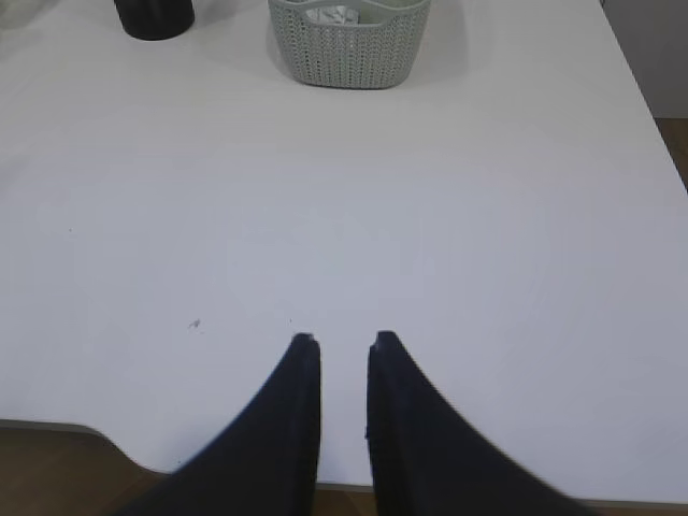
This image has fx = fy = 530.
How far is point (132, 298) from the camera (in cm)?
37.9
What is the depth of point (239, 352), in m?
0.355
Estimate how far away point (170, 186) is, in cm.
44.5
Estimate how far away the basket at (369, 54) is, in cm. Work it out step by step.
True size: about 13.1 cm
Edge pixels: (278, 44), (418, 44)
Size in pixels = 418 - 278 = 140 px
Distance = focal length * true size / size in pixels = 530 * 13.1 / 140 = 49.6 cm
